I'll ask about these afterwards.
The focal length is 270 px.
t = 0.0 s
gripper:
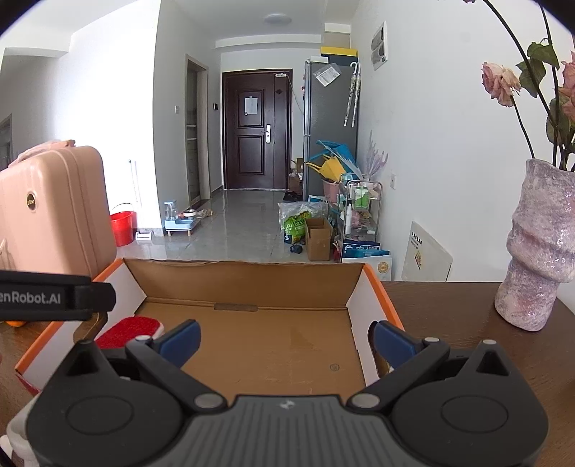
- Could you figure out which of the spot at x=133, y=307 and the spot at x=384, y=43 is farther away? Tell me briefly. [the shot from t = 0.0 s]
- Looks like the spot at x=384, y=43.
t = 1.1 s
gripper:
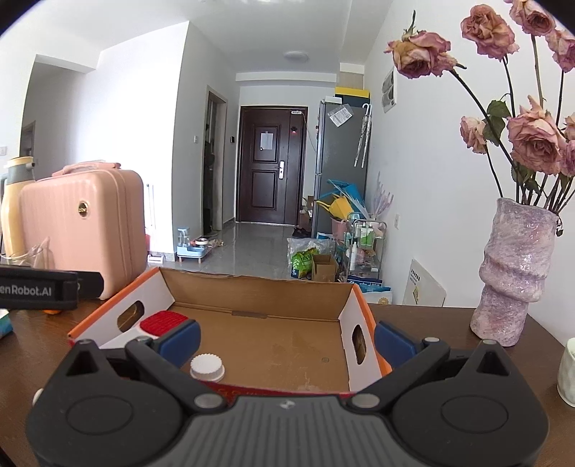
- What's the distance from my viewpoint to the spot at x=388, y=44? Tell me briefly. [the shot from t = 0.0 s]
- Depth: 4.3 feet.
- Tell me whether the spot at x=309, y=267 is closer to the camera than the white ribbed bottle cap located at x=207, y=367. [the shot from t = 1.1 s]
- nope
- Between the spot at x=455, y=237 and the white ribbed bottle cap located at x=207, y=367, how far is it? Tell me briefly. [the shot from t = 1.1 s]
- I'd say 3.3 feet.
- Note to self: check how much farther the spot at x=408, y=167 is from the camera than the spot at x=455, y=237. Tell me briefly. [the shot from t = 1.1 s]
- 1.9 feet.
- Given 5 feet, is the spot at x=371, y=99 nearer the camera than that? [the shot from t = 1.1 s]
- nope
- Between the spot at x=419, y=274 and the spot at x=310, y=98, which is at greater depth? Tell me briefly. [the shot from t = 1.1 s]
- The spot at x=310, y=98 is farther.
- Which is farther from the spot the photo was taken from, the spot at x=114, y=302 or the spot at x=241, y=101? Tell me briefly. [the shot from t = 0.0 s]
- The spot at x=241, y=101 is deeper.
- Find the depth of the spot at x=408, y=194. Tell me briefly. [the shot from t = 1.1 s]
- Close to 4.9 feet.
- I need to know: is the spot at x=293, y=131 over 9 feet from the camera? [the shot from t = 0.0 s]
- yep
